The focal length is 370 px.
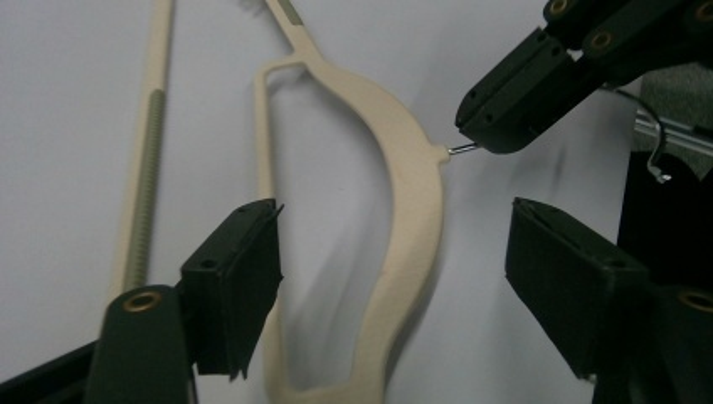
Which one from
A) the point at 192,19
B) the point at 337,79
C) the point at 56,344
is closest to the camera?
the point at 56,344

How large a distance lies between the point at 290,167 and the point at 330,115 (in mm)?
35

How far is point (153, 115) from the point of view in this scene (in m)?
0.172

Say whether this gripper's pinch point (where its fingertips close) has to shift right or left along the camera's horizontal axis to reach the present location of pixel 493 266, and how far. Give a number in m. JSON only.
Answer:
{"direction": "right", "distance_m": 0.043}

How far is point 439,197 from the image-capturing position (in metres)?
0.146

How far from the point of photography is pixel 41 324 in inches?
4.95

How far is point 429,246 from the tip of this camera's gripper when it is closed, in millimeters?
31

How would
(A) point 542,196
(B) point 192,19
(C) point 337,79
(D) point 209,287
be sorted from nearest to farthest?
(D) point 209,287 < (A) point 542,196 < (C) point 337,79 < (B) point 192,19

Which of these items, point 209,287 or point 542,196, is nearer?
point 209,287

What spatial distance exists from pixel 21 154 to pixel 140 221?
7.4cm

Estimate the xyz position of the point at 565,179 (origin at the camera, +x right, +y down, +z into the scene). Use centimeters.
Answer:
(9.2, -1.0, 16.0)

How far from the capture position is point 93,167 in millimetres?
159

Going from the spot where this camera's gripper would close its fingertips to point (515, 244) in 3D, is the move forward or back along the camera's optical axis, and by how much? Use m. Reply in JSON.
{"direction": "back", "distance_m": 0.020}

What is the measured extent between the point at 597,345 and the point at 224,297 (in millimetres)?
70

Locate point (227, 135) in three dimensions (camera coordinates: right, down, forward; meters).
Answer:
(-0.060, -0.031, 0.170)

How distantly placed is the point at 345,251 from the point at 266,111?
0.082 meters

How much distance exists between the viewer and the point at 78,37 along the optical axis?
204mm

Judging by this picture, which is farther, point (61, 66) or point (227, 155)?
point (61, 66)

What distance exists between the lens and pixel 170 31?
20.8 cm

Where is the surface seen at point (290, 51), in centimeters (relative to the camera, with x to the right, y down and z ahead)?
(-3.7, -8.3, 20.1)

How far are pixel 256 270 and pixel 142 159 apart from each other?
111mm

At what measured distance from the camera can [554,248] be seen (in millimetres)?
79

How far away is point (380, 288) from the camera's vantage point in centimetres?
13.0

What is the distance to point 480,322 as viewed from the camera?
12.8 centimetres

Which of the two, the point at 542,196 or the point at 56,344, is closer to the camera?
the point at 56,344

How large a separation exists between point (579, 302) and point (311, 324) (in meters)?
0.085

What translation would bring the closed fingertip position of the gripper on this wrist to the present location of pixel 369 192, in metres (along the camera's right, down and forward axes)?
(-0.004, -0.011, 0.042)
